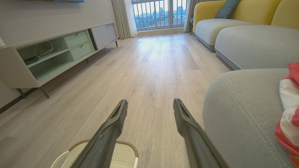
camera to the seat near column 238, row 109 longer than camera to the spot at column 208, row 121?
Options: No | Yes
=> No
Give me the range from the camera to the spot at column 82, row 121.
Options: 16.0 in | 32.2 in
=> 32.2 in
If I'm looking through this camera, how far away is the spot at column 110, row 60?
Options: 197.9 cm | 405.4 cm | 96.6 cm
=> 197.9 cm
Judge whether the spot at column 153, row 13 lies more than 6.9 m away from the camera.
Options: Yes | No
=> No
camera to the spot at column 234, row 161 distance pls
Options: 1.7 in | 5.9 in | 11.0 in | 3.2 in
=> 11.0 in
